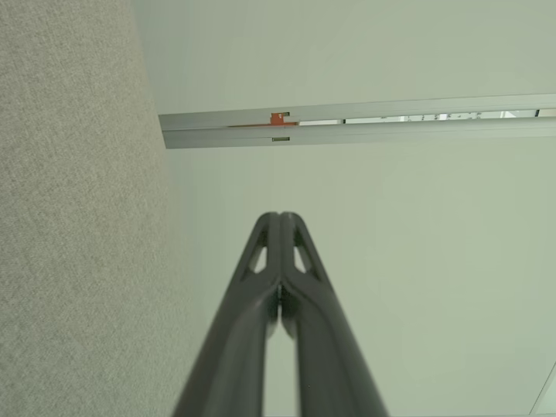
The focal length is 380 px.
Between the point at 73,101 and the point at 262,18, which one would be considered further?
the point at 262,18

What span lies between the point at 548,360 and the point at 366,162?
74.2 cm

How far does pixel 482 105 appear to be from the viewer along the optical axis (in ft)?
2.085

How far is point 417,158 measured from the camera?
703mm

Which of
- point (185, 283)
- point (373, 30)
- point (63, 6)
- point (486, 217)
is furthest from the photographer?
point (486, 217)

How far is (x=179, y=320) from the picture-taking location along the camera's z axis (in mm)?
432

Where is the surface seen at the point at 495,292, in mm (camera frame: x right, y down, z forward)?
(484, 188, 846)

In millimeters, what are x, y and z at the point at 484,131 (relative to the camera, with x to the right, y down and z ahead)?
(362, -135, 663)

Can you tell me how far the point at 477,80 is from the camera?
62.3 centimetres

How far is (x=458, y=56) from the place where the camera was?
607 millimetres

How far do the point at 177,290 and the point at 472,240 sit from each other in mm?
620

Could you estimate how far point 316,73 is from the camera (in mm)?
652

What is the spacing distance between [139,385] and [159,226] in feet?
0.489

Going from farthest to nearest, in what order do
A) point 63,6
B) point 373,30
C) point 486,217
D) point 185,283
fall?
point 486,217
point 373,30
point 185,283
point 63,6

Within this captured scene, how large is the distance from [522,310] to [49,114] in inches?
39.19

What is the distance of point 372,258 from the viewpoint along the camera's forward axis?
2.681ft

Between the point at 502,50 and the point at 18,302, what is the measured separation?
2.314 ft

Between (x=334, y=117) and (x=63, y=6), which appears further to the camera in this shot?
(x=334, y=117)

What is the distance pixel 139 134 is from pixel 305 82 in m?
0.393

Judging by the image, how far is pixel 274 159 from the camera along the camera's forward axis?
74.9 centimetres

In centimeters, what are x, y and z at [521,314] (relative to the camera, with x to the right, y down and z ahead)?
(56.3, 24.5, 87.6)

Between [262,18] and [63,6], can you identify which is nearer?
[63,6]

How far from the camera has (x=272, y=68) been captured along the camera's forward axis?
25.85 inches
